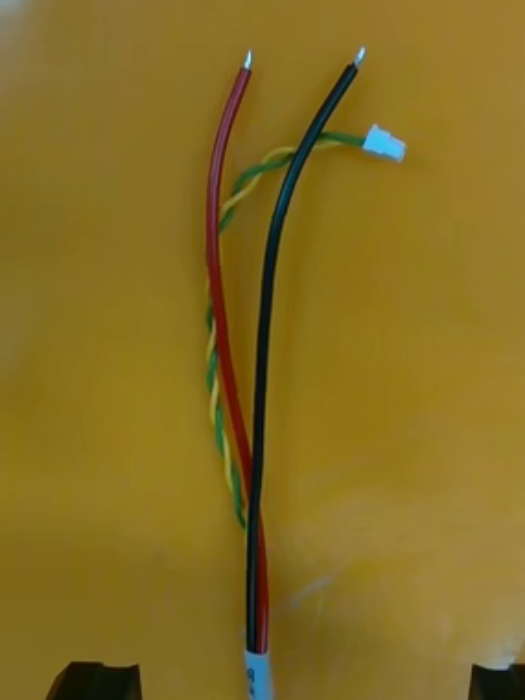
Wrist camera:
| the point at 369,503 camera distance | 0.128 m. |
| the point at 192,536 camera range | 0.133 m. |
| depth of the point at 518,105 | 0.109 m. |
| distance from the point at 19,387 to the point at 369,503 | 0.064 m. |
